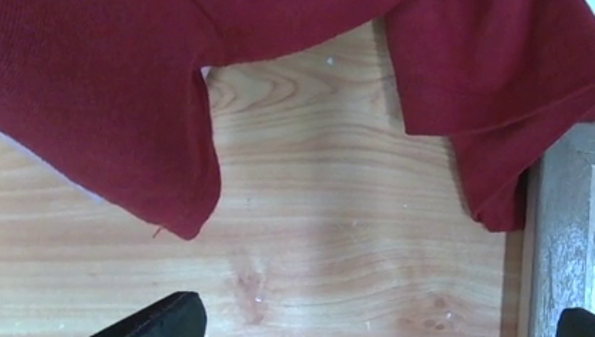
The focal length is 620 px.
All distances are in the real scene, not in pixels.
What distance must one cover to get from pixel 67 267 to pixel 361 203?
147mm

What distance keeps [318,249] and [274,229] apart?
0.077 ft

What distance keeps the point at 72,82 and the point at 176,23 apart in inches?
1.18

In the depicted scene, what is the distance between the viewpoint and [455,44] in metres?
0.270

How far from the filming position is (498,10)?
0.864ft

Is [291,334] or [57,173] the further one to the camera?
[57,173]

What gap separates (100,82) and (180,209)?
0.192 feet

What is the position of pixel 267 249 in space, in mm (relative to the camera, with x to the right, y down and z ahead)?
(-14, 39, 300)

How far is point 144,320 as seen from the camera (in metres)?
0.124

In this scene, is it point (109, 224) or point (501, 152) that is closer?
point (501, 152)

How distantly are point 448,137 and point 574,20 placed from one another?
0.076 meters

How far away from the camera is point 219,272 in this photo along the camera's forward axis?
303 mm

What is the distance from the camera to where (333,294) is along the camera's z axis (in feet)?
0.963

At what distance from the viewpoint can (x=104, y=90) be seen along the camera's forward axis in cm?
13.0

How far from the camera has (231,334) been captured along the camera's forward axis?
0.981 ft

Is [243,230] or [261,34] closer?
[261,34]

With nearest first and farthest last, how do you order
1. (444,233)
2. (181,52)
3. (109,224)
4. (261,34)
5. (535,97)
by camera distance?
(181,52)
(261,34)
(535,97)
(444,233)
(109,224)

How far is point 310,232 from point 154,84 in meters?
0.167

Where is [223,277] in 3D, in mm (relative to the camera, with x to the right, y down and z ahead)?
(-35, 53, 302)

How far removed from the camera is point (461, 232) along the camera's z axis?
28.7 centimetres

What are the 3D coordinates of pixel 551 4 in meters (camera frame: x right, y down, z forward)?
(0.109, -0.070, 0.259)

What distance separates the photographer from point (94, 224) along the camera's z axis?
314 millimetres

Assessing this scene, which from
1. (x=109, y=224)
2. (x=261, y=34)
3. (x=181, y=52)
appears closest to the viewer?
(x=181, y=52)
